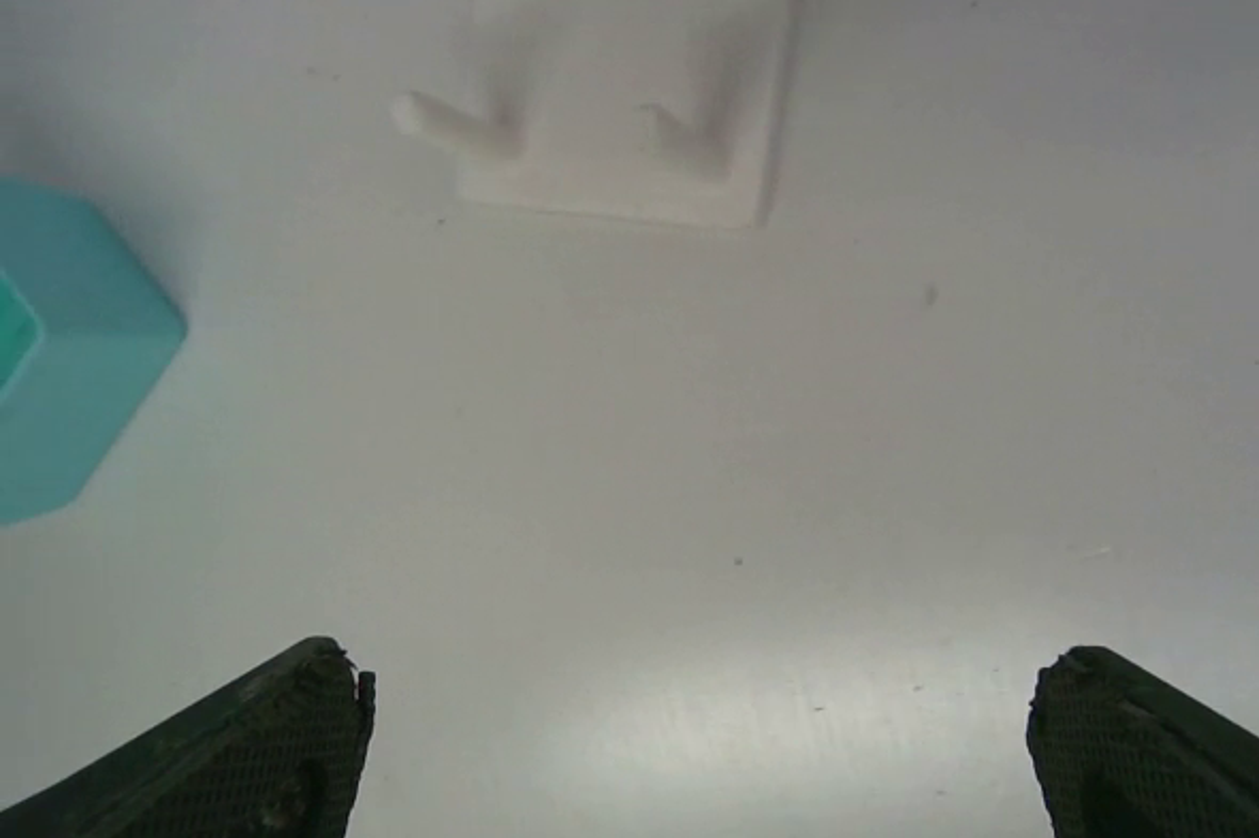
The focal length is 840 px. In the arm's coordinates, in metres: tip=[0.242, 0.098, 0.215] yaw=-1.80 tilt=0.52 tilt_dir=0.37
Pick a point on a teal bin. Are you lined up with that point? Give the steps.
Teal bin: pixel (92, 333)
Going straight down, the gripper lands at: (872, 476)
Gap right in the picture ≈ -0.312 m
Gap up in the picture ≈ 0.056 m
Picture right, in the arm's axes = (cos(yaw), sin(yaw)) = (cos(-1.80), sin(-1.80)) = (-0.227, -0.974)
Picture up, in the arm's axes = (-sin(yaw), cos(yaw)) = (0.974, -0.227)
Move = gap right × picture right + gap up × picture up = -0.312 × (-0.227, -0.974) + 0.056 × (0.974, -0.227) = (0.125, 0.291) m
Goal = tip + move = (0.242, 0.098) + (0.125, 0.291) = (0.367, 0.389) m
Length of the move = √(0.125² + 0.291²) = 0.317 m
Lined up (within 0.02 m)? 0.317 ≥ 0.02, so no
